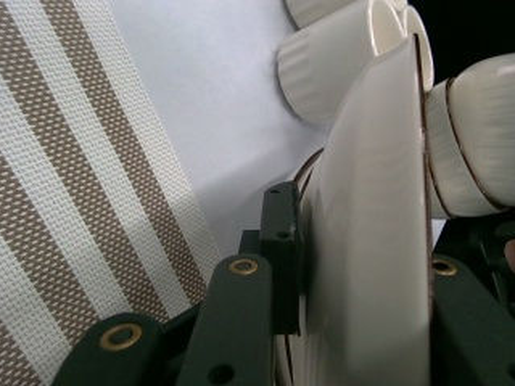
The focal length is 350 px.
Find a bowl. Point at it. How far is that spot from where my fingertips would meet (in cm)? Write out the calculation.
Where the fingertips would meet: pixel (319, 216), depth ≈ 11.4 cm
Bowl: pixel (490, 90), depth ≈ 22.9 cm
Ahead = object depth − fingertip depth = 22.9 − 11.4 = 11.5 cm
Right of the fingertips ≈ 12.3 cm
Down from the fingertips ≈ -7.5 cm
Straight-line distance = √(ahead² + right² + down²) = √(11.5² + 12.3² + (-7.5)²) = 18.4 cm
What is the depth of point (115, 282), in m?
0.131
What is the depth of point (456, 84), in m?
0.256
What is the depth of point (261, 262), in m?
0.076
